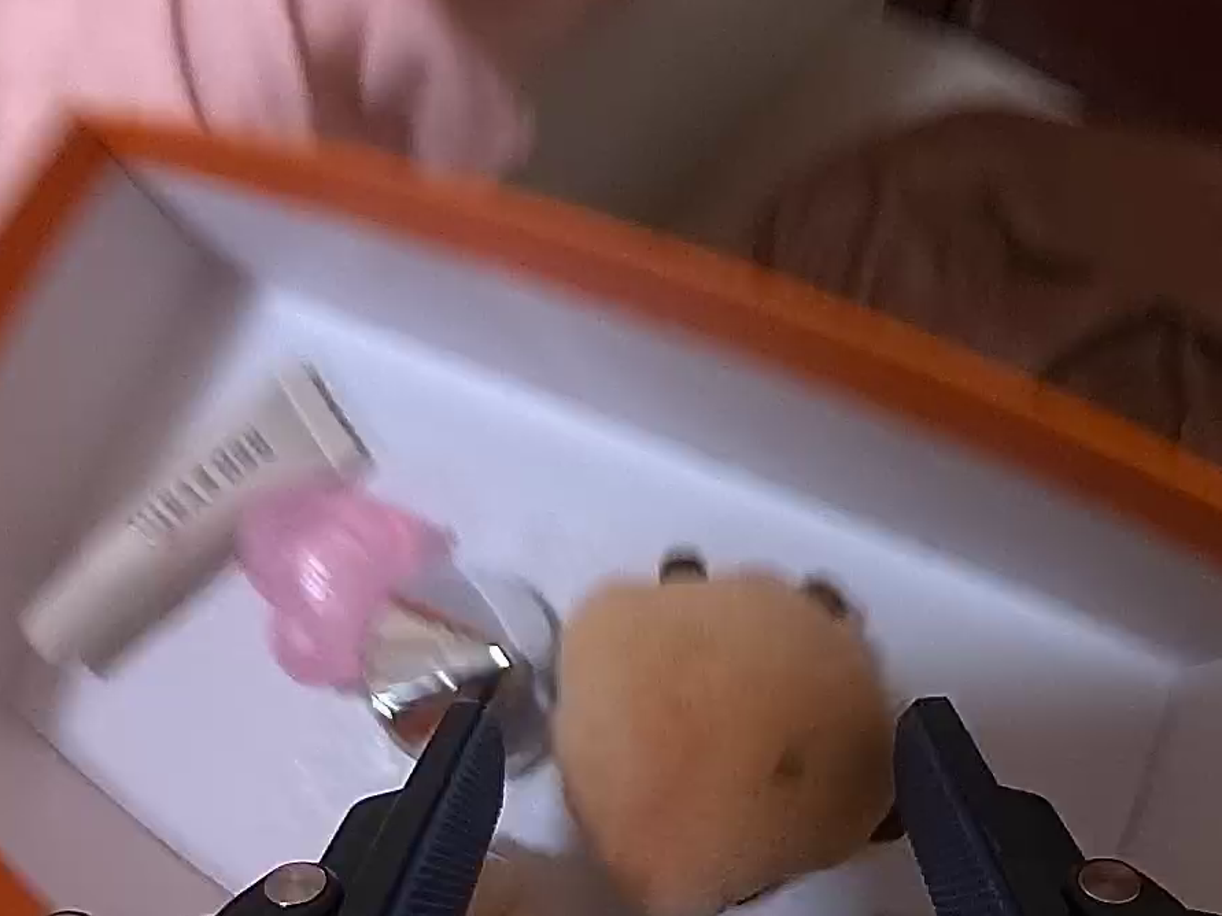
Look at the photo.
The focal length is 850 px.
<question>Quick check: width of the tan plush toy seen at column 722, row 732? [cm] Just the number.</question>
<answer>5.2</answer>
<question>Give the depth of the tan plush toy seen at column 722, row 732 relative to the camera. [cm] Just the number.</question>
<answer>11.7</answer>
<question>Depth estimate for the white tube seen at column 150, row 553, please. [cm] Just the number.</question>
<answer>14.3</answer>
